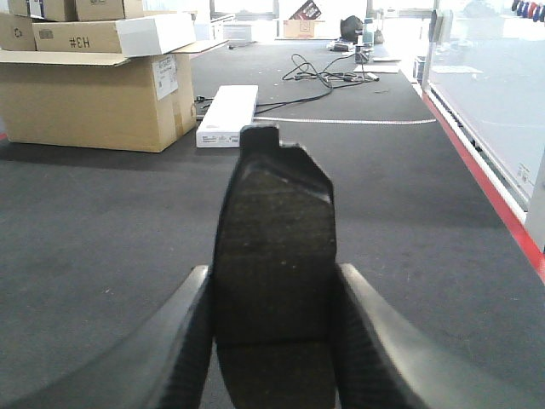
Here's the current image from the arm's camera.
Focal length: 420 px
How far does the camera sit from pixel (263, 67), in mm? Looks like 2138mm.
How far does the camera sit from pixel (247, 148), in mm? Looks like 118mm.
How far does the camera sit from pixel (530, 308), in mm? Looks like 523mm.
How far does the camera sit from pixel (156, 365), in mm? Looks like 73mm.
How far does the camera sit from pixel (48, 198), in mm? Looks like 833mm.
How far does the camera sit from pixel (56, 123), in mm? Looks like 1065mm.
